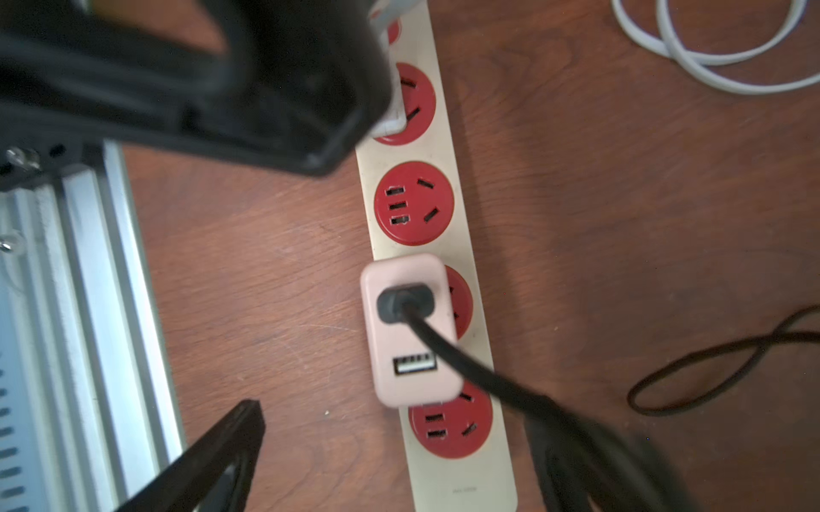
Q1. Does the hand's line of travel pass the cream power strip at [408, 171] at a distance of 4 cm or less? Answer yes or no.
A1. No.

